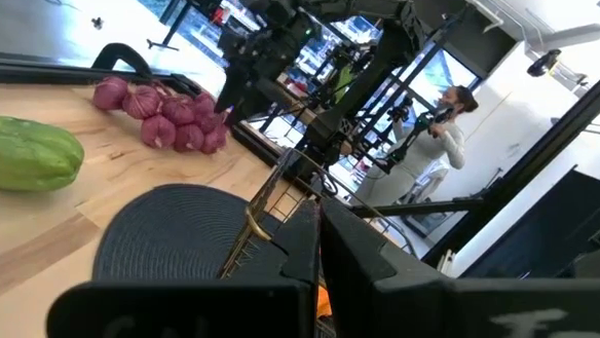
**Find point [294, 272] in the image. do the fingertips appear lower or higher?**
higher

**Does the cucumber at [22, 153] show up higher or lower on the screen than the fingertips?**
higher

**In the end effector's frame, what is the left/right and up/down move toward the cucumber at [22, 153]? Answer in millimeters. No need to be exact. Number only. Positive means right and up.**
(-220, -31)

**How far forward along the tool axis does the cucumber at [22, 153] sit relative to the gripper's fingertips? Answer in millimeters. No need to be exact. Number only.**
148

